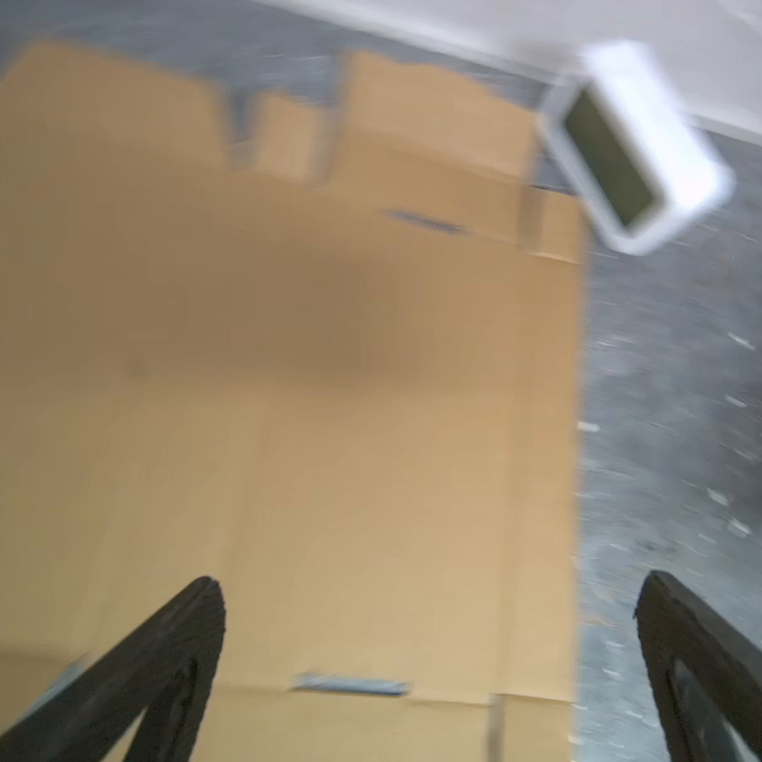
Q1. Distance from the jaw tips to the white casing along the approach axis? Reply in plain English.
A1. 25.3cm in the pointing direction.

Q2. Report the horizontal and vertical correction that brings the gripper in line with the white casing. Reply in plain English.
A2. The offset is 16.3cm to the right and 7.9cm up.

